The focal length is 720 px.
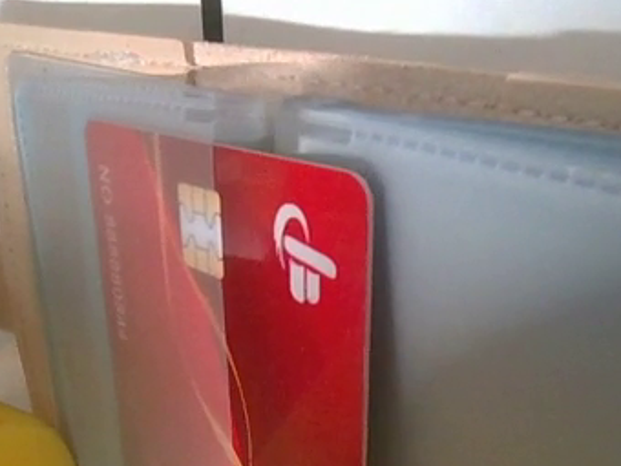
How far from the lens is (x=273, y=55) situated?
0.09 meters

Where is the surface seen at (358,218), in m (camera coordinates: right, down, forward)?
(0.005, -0.001, 0.070)

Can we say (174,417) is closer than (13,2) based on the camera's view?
Yes

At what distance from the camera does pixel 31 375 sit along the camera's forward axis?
5.59 inches

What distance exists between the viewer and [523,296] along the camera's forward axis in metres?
0.06

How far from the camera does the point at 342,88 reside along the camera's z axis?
8.1cm

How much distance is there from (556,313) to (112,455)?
0.09 metres

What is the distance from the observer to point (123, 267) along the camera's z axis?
104mm

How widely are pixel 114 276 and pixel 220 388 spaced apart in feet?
0.09

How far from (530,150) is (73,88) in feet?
0.23

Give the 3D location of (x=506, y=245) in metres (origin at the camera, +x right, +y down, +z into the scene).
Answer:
(0.017, 0.001, 0.062)

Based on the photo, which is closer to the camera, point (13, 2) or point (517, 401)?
point (517, 401)

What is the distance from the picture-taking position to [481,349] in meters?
0.07

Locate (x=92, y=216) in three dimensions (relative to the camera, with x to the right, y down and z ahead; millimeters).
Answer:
(-32, -2, 107)

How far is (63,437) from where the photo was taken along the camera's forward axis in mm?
138

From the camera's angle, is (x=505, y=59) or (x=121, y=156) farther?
(x=121, y=156)

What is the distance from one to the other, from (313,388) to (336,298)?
0.01 meters

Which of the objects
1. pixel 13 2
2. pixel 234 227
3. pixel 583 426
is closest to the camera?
pixel 583 426

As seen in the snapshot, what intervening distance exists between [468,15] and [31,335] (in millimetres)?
101

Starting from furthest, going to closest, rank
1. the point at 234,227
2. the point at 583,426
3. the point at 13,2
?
the point at 13,2 > the point at 234,227 > the point at 583,426

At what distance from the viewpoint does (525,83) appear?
6.8 centimetres

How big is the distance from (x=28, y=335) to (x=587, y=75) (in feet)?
0.37

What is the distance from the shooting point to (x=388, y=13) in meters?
0.08
